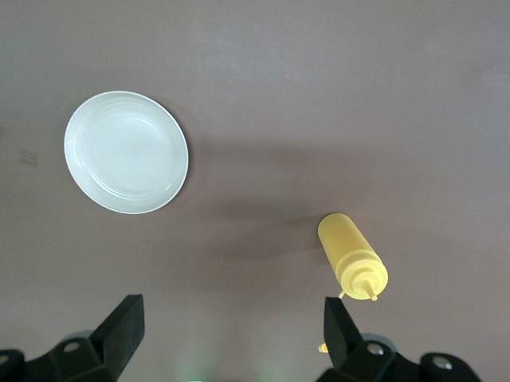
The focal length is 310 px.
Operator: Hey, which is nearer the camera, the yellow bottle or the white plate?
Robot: yellow bottle
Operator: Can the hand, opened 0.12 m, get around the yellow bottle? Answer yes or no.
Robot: Yes.
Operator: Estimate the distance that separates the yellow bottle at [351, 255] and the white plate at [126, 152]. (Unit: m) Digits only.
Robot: 0.384
